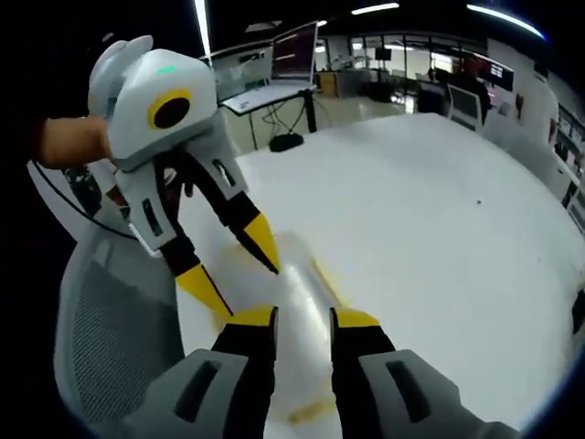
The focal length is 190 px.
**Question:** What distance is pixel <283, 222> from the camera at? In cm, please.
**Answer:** 32.0 centimeters.

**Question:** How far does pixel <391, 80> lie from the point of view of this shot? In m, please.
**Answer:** 3.460 meters.

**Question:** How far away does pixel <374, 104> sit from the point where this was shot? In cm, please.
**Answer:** 349.4 centimeters.

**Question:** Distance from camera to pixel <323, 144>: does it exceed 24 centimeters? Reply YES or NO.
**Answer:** YES.

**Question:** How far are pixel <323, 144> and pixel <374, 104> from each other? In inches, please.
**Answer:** 162.5 inches.

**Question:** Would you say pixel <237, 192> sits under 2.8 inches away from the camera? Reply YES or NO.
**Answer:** NO.

